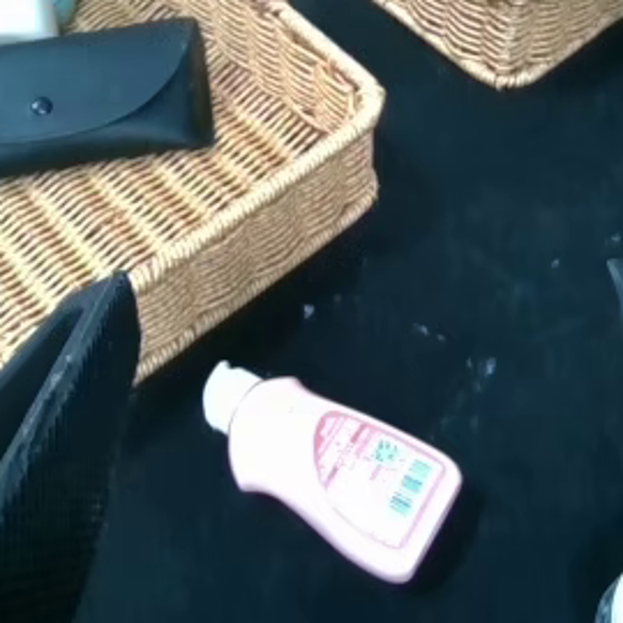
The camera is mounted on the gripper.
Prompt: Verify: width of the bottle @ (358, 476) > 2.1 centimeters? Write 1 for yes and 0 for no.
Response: 1

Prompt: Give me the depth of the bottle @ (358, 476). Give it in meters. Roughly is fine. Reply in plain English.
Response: Along the camera's viewing axis, the bottle @ (358, 476) is 0.29 meters out.

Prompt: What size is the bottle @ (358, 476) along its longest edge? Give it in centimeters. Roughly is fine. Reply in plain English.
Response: The longest visible dimension of the bottle @ (358, 476) is 11 centimeters.

